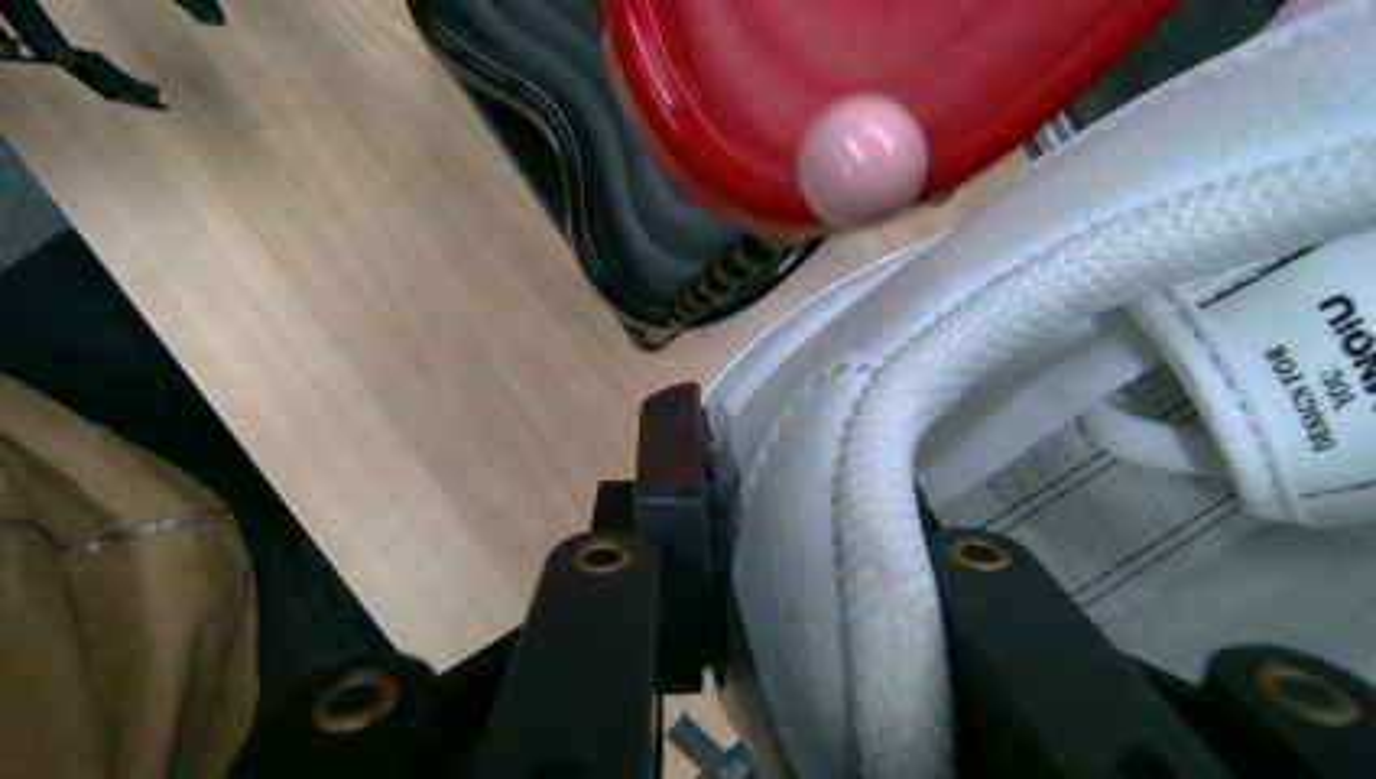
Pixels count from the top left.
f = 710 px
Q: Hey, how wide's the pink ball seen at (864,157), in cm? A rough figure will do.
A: About 3 cm.
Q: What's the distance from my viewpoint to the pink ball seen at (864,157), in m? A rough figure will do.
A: About 0.17 m.
